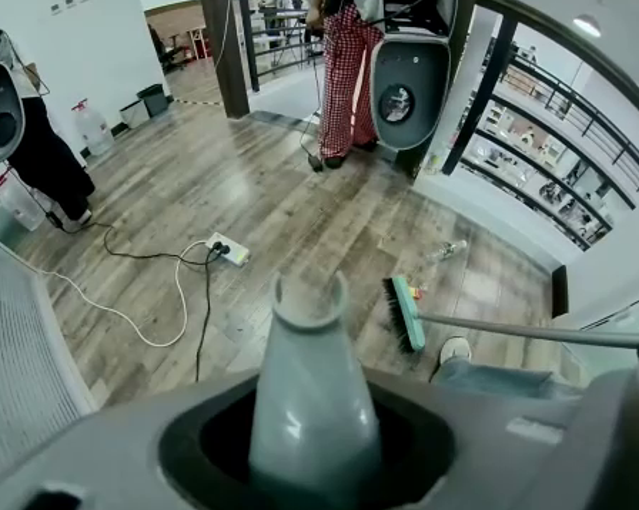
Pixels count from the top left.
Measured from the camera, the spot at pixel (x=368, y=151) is 130 centimetres away.
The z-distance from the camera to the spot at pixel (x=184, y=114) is 162 centimetres.
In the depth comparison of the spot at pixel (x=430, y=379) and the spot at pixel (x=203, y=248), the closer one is the spot at pixel (x=430, y=379).
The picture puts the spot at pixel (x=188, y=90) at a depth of 204 centimetres.
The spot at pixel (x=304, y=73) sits 192 centimetres from the camera.
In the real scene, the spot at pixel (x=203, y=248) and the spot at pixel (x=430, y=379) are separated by 103 centimetres, point to point.
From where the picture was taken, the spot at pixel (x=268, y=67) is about 237 centimetres away.
